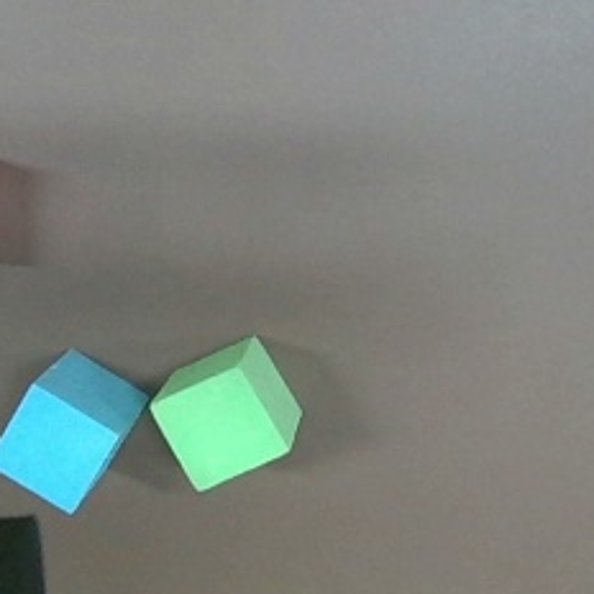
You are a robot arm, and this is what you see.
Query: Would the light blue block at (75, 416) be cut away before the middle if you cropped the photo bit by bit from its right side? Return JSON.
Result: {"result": "no"}
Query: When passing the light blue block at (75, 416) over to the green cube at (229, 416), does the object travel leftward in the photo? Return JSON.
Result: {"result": "no"}
